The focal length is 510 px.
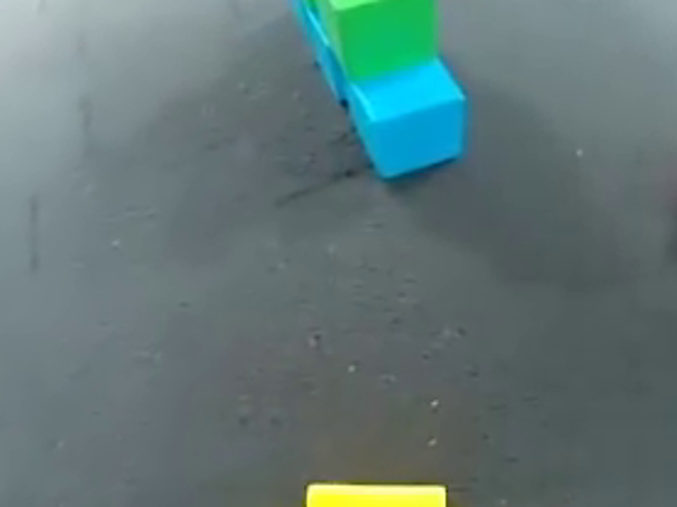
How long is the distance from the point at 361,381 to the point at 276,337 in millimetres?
30

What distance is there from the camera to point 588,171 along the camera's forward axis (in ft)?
0.547

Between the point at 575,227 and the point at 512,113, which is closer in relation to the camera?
the point at 575,227

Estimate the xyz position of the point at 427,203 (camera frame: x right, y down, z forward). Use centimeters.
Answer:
(2.9, -1.7, 16.8)

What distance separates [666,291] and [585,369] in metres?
0.042

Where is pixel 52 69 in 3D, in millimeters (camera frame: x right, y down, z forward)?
(-161, -109, 244)

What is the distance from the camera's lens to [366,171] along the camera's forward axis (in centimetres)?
17.7

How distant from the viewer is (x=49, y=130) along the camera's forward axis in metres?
0.218

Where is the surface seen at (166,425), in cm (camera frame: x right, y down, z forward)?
(-5.4, 5.1, 14.5)

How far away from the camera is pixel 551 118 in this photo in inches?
7.06

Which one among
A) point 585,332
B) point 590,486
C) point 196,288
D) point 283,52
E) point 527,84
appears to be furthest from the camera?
point 283,52

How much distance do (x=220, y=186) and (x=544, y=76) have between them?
0.441 ft

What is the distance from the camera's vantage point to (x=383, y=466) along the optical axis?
0.433 feet

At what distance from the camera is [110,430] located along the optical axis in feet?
0.481

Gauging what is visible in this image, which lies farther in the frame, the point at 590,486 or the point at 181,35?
the point at 181,35

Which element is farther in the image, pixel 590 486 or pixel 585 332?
pixel 585 332

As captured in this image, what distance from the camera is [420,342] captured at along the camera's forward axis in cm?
14.7

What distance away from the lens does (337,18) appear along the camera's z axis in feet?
0.440

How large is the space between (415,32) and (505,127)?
0.184ft

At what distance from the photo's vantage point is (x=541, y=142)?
0.174 meters

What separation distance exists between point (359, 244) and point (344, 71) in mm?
56

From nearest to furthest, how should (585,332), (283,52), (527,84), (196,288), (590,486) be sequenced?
1. (590,486)
2. (585,332)
3. (196,288)
4. (527,84)
5. (283,52)

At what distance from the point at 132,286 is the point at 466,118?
134mm
